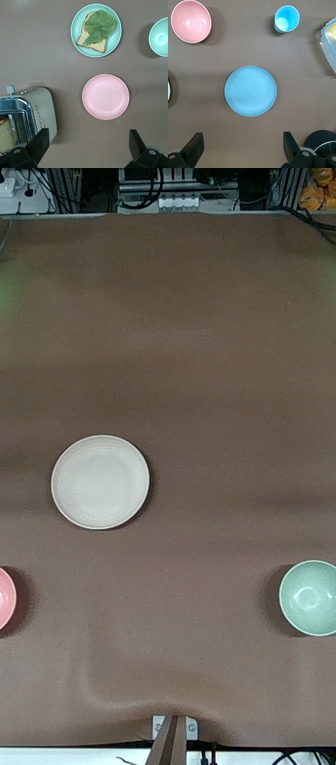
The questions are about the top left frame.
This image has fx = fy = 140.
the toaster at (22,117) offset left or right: 25.0 centimetres left
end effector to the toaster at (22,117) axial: 29.1 centimetres
